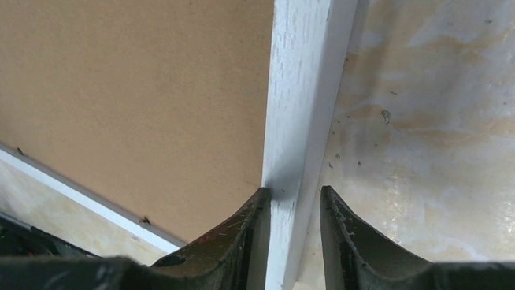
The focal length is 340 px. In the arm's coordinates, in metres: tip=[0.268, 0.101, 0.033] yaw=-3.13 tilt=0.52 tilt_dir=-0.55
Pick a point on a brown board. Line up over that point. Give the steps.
Brown board: at (119, 39)
Where the gripper would land: (295, 192)
Error right in the image ≈ -0.090 m
Error up in the image ≈ 0.053 m
Image right, in the arm's axes = (cos(yaw), sin(yaw)) = (cos(-3.13), sin(-3.13)) = (-1.000, -0.012)
Image up, in the arm's axes = (-sin(yaw), cos(yaw)) = (0.012, -1.000)
Move = error right × image right + error up × image up = -0.090 × (-1.000, -0.012) + 0.053 × (0.012, -1.000) = (0.091, -0.052) m
New position = tip + move = (0.268, 0.101) + (0.091, -0.052) = (0.359, 0.049) m
Length of the move = √(0.091² + (-0.052)²) = 0.105 m
Lined up before moving (within 0.02 m)? 0.105 ≥ 0.02, so no
